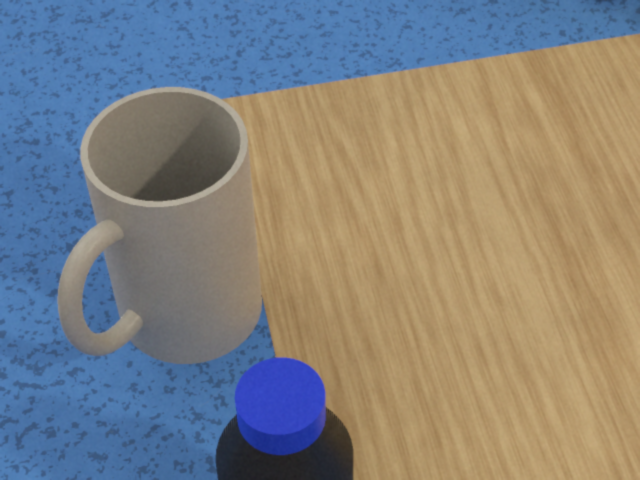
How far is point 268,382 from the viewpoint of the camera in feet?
1.296

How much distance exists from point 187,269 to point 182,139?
2.62 inches

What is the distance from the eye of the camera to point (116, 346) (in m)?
0.528

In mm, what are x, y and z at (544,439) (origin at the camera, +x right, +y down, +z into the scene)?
(100, 89, 527)

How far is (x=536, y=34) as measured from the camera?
2.302ft

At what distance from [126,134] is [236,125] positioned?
0.054 m

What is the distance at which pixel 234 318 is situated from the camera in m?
0.544

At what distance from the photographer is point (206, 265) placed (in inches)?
19.88

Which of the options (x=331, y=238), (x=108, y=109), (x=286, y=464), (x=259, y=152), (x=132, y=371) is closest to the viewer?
(x=286, y=464)

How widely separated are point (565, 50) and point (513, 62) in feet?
0.108

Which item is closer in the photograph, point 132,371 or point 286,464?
point 286,464

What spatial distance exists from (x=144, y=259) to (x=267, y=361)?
0.117m

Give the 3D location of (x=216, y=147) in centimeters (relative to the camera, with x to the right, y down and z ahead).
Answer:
(-4.6, -4.1, 53.1)

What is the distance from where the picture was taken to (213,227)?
0.490 meters

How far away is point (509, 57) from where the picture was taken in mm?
688

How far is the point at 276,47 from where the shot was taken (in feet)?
2.289

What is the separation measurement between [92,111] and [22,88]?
4.7 cm

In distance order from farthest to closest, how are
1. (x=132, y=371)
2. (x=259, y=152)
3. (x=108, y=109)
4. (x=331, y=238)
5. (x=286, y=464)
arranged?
(x=259, y=152), (x=331, y=238), (x=132, y=371), (x=108, y=109), (x=286, y=464)

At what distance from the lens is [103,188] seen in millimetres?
477

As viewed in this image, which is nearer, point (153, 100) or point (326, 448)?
point (326, 448)

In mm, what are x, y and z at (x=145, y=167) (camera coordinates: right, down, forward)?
(-80, -33, 543)

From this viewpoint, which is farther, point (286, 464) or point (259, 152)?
point (259, 152)

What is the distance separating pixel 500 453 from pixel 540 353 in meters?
0.058
